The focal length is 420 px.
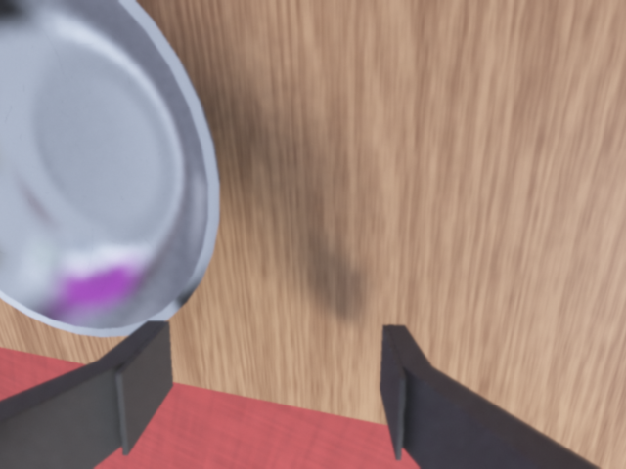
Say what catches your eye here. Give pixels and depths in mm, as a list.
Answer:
- bowl (62, 157): 143 mm

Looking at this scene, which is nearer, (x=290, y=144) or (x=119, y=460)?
(x=290, y=144)

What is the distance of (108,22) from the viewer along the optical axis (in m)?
0.114

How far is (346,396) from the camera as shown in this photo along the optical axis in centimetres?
15.1

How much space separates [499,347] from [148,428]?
160 mm

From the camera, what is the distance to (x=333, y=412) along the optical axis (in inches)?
6.14

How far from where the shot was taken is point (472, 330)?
12.7 cm

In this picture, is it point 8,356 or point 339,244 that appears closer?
point 339,244

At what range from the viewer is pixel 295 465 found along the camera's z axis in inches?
6.91

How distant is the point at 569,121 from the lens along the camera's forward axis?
10.0 centimetres

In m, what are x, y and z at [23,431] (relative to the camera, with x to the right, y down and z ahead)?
(-0.052, 0.036, 0.077)

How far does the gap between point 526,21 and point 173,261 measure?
11.7cm

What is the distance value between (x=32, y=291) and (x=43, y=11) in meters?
0.089

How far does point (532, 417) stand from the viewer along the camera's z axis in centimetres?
13.2

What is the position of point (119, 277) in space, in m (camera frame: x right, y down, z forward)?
(-0.067, 0.015, 0.146)

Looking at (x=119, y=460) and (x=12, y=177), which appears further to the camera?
(x=119, y=460)

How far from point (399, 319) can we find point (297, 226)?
4.4 centimetres

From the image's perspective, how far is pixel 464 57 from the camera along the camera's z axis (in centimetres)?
10.1
